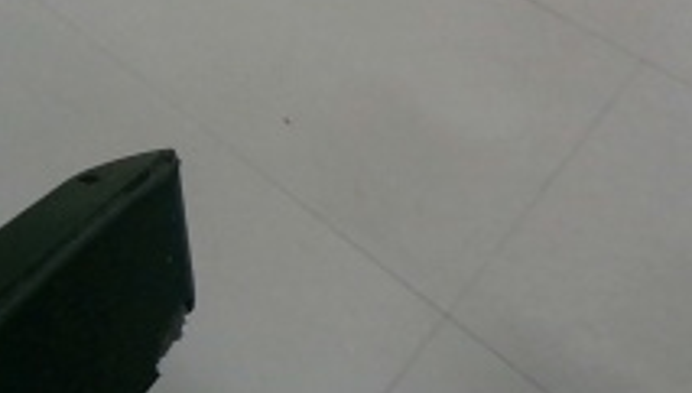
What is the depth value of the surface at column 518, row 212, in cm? 18.7
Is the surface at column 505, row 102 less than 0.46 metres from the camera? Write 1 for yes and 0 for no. 1
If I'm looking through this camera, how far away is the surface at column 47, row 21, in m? 0.261
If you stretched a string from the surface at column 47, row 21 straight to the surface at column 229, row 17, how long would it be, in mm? 67
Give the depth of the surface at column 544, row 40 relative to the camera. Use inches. 8.1
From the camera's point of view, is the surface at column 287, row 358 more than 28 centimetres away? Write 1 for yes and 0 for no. 0
